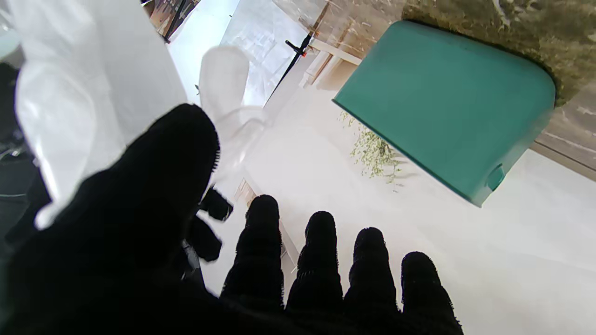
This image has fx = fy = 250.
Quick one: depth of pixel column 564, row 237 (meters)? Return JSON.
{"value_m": 0.445}
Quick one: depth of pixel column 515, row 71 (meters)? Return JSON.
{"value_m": 0.246}
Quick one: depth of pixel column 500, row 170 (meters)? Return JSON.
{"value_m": 0.287}
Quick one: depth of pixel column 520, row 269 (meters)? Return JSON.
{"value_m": 0.476}
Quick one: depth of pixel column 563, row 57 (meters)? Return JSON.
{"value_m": 0.216}
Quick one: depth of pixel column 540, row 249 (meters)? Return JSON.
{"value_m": 0.464}
